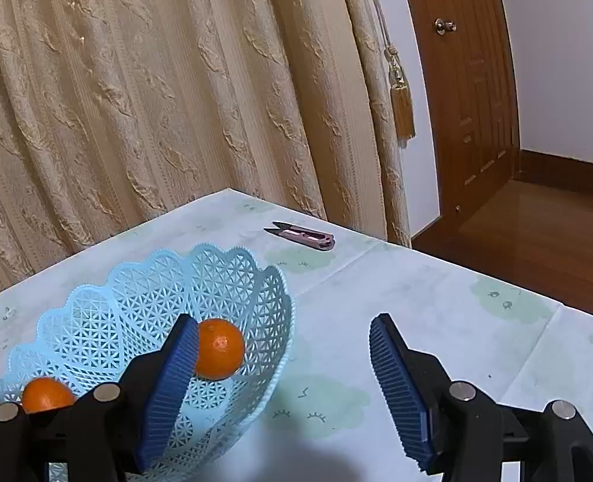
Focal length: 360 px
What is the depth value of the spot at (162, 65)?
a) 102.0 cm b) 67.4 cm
b) 67.4 cm
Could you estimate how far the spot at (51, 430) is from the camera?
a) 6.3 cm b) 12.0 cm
a) 6.3 cm
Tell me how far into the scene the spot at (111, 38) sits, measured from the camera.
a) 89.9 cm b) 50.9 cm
b) 50.9 cm
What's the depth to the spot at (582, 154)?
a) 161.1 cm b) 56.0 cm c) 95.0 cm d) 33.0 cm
a) 161.1 cm
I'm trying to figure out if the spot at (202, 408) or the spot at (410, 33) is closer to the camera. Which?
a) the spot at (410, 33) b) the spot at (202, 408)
b) the spot at (202, 408)
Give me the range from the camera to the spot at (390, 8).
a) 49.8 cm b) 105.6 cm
b) 105.6 cm
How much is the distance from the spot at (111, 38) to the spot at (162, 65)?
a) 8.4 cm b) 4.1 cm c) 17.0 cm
c) 17.0 cm
